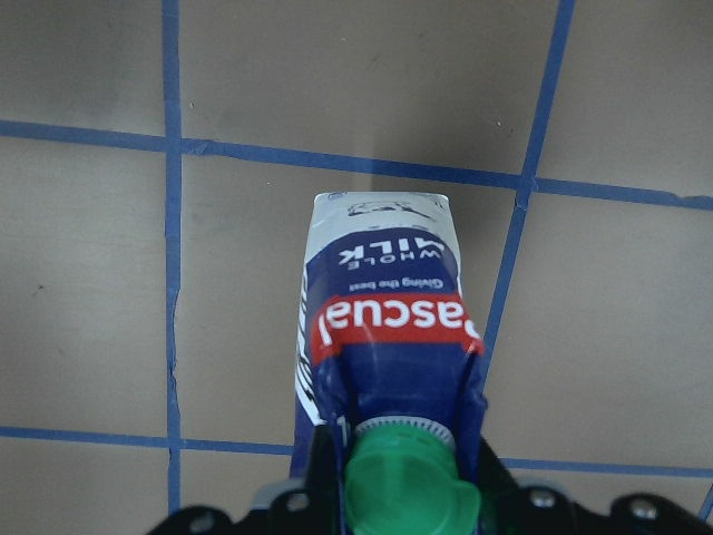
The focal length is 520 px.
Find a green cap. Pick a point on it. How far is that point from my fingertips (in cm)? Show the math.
Where the fingertips would meet: at (398, 457), depth ≈ 16.0 cm
Green cap: at (404, 487), depth ≈ 12.7 cm
Forward = object depth − fingertip depth = 12.7 − 16.0 = -3.3 cm
Right of the fingertips ≈ 0.0 cm
Down from the fingertips ≈ -0.5 cm
Distance = √(forward² + right² + down²) = √((-3.3)² + 0.0² + (-0.5)²) = 3.3 cm
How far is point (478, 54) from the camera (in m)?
0.322
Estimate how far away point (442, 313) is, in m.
0.148
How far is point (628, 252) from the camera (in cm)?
37.6
